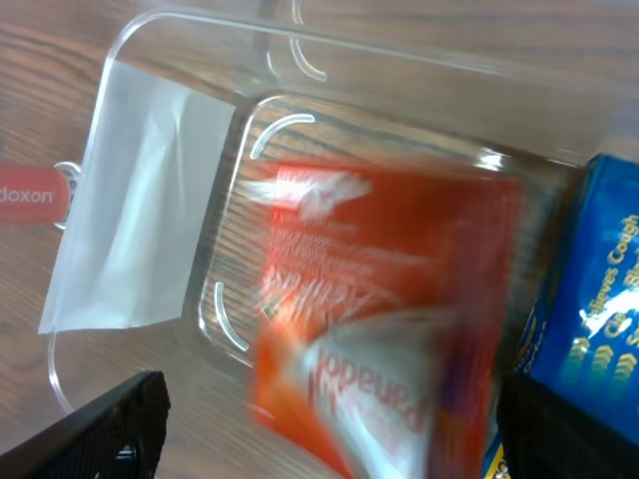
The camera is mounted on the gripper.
> Kindly provide the distance between the surface at (x=350, y=145) and the surface at (x=172, y=186). Report lengths in inches. Answer in a sentence.
As the crow flies, the surface at (x=350, y=145) to the surface at (x=172, y=186) is 3 inches.
> Kindly provide the distance between the surface at (x=538, y=443) and the surface at (x=470, y=197). Report lengths in inches. Answer in a sentence.
As the crow flies, the surface at (x=538, y=443) to the surface at (x=470, y=197) is 2 inches.
> Kindly provide the distance between the surface at (x=197, y=190) and the surface at (x=96, y=379). Report lengths in inches. Answer in a sentence.
As the crow flies, the surface at (x=197, y=190) to the surface at (x=96, y=379) is 5 inches.
> Identify whichever of the surface at (x=470, y=197) and the surface at (x=350, y=145) lies farther from the camera. Answer in a sentence.
Of the surface at (x=470, y=197) and the surface at (x=350, y=145), the one sitting further away is the surface at (x=350, y=145).
> Can you tell me which is farther away, the surface at (x=197, y=190) or the surface at (x=96, y=379)? Answer in a sentence.
Measured from the camera, the farther of the surface at (x=197, y=190) and the surface at (x=96, y=379) is the surface at (x=96, y=379).
> I need to know which is nearer the camera, the surface at (x=68, y=274) or the surface at (x=538, y=443). Answer in a sentence.
When the surface at (x=68, y=274) and the surface at (x=538, y=443) are compared by distance to the camera, the closer is the surface at (x=538, y=443).
> Depth reading at the surface at (x=172, y=186), in inches? Answer in a sentence.
The estimated depth of the surface at (x=172, y=186) from the camera is 6 inches.
